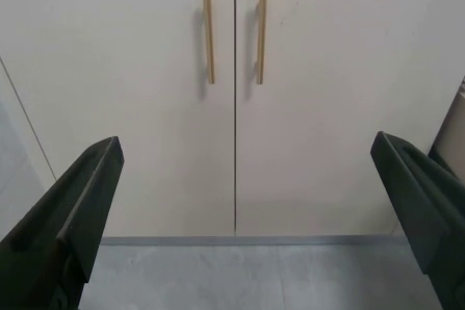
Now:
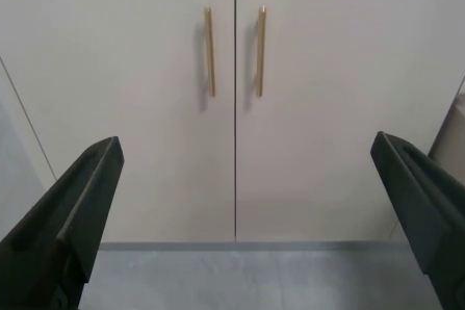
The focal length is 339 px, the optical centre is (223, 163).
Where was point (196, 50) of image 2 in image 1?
[194, 36]
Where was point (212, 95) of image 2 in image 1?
[211, 83]
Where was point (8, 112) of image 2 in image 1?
[2, 102]
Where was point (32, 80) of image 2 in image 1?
[27, 68]
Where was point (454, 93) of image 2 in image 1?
[459, 81]
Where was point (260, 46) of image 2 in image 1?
[261, 31]
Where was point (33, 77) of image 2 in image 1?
[28, 65]
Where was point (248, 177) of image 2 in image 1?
[248, 169]
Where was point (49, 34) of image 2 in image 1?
[43, 20]
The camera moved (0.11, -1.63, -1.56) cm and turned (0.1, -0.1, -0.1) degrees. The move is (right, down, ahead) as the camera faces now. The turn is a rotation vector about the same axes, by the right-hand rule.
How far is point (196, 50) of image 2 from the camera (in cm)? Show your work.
In image 1: (194, 36)
Lens distortion: small
With the camera's turn undone = (194, 36) rotated by (-0.1, 0.1, 0.1) degrees = (195, 37)
Disparity in y = 37 - 50 = -13 px
Pixels from centre = 37 - 163 = -126 px
Depth = (focal length * move down - pixels from centre * move ahead) / disparity = (339 * (-1.63) - (-126) * (-1.56)) / (-13) = (-552.57 - 196.56) / (-13) = -749.13 / (-13) = 57.6 cm
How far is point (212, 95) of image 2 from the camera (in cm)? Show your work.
In image 1: (211, 83)
Lens distortion: small
With the camera's turn undone = (211, 83) rotated by (-0.1, 0.1, 0.1) degrees = (212, 84)
Disparity in y = 84 - 95 = -11 px
Pixels from centre = 84 - 163 = -79 px
Depth = (focal length * move down - pixels from centre * move ahead) / disparity = (339 * (-1.63) - (-79) * (-1.56)) / (-11) = (-552.57 - 123.24) / (-11) = -675.81 / (-11) = 61.4 cm
